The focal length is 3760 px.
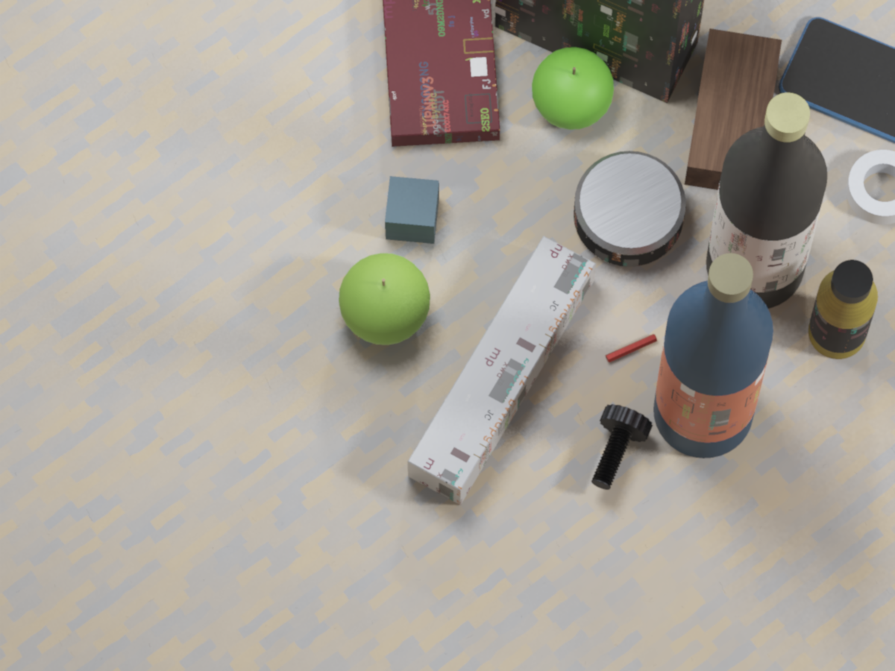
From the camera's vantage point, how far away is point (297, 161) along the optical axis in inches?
114.88

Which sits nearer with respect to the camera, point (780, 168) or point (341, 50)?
point (780, 168)

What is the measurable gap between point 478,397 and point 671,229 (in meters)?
0.201

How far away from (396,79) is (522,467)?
0.323 m

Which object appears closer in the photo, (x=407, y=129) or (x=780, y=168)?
(x=780, y=168)

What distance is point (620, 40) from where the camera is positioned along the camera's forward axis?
2865 mm

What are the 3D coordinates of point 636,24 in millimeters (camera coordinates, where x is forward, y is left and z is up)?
(2825, -142, 233)

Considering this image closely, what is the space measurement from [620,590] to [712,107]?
38.2cm

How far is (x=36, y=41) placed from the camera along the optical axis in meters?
2.952

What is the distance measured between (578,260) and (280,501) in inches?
11.40

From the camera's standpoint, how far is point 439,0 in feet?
9.640

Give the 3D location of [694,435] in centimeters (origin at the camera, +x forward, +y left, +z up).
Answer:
(279.0, -18.3, -7.4)

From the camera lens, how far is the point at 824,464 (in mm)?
2837

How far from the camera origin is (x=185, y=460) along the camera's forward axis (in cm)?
283.8

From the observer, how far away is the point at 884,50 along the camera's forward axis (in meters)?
2.939

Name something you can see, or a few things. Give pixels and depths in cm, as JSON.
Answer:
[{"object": "box", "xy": [501, 370], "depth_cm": 282.0}, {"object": "block", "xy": [412, 209], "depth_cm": 286.4}]

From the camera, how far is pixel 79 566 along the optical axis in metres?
2.811
